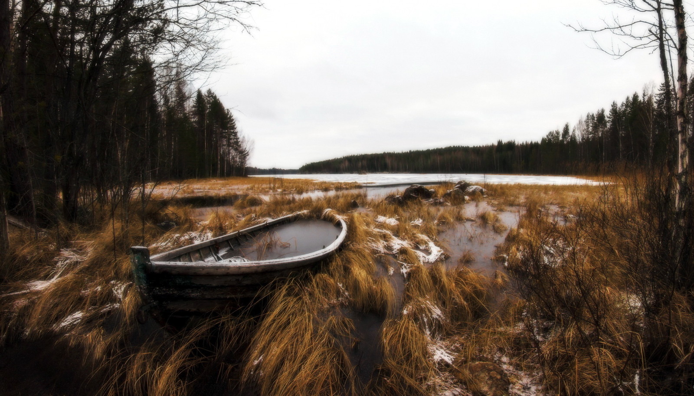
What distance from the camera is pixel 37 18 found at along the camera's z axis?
471 cm

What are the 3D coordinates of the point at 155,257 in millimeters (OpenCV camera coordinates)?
(-2211, 691, 2973)

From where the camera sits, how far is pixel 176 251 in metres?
3.44

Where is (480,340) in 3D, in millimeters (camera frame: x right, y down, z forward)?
(1344, 1433, 2594)

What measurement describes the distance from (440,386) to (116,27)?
7420 millimetres

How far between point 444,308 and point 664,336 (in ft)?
6.03

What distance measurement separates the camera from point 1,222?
3869 mm

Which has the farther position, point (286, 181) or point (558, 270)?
point (286, 181)

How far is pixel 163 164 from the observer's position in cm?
641

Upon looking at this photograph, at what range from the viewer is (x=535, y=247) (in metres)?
4.16

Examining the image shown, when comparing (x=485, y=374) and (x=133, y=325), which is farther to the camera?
(x=133, y=325)

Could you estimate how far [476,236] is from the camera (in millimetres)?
6684

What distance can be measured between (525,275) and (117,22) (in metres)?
7.84

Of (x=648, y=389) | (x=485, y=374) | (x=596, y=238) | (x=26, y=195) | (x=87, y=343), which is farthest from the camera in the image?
(x=26, y=195)

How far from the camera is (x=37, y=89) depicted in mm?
5309

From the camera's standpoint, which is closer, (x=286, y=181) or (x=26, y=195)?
(x=26, y=195)

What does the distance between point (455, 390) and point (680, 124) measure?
342 centimetres

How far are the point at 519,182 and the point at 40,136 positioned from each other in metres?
27.9

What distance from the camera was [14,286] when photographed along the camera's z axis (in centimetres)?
345

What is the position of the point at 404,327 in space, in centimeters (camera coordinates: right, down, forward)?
(63, 141, 281)

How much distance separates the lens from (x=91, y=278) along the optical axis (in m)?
3.82

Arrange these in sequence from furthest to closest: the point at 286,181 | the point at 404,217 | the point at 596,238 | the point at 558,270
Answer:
the point at 286,181 > the point at 404,217 > the point at 596,238 > the point at 558,270

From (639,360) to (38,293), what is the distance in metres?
6.37
